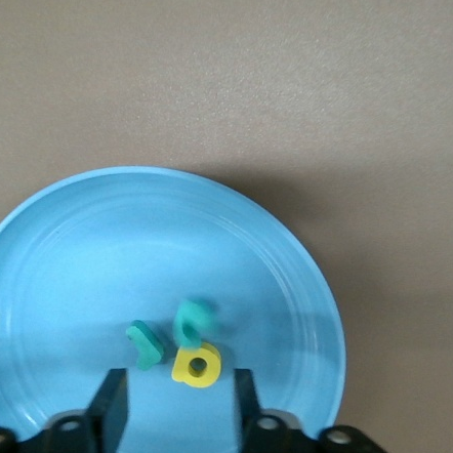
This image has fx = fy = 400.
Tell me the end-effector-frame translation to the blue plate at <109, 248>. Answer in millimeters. You'd move 40 millimeters to the left, 54 millimeters up and 50 millimeters forward.
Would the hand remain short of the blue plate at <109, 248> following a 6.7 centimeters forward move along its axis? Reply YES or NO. NO
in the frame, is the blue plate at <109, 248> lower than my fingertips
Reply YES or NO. NO.
